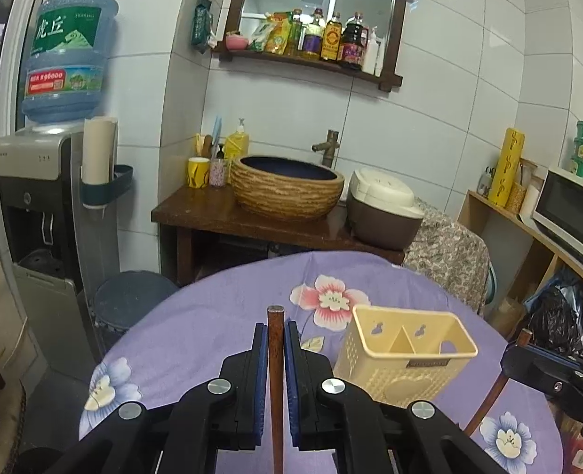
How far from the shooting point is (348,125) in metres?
1.136

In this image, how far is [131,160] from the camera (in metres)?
0.790

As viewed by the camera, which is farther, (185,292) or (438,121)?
(438,121)

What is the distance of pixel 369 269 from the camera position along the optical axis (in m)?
0.673

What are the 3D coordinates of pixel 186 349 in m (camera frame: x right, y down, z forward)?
(-0.147, 0.158, 0.366)

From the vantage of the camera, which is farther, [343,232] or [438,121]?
[438,121]

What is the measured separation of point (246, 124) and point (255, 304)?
2.883 ft

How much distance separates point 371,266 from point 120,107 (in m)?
0.864

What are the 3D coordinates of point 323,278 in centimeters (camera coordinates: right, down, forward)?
(6.8, 8.7, 60.9)

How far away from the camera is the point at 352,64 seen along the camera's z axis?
36.47 inches

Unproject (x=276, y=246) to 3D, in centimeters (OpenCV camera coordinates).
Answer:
(-5.3, 3.4, 105.9)

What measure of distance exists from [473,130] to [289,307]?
4.076 ft

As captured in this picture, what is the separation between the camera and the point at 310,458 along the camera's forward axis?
0.256m

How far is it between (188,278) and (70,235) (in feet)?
1.387

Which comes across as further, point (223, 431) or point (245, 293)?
point (245, 293)

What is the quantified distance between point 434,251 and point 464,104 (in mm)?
777

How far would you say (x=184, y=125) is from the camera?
0.936 meters

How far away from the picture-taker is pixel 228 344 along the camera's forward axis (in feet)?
1.298

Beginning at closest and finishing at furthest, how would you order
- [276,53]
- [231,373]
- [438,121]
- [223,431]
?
1. [223,431]
2. [231,373]
3. [276,53]
4. [438,121]

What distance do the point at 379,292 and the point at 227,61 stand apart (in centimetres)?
104.4

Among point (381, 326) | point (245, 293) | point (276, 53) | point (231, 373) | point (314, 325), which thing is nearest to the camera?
point (231, 373)

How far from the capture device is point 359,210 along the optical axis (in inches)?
32.09

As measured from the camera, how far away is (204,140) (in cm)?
109.6
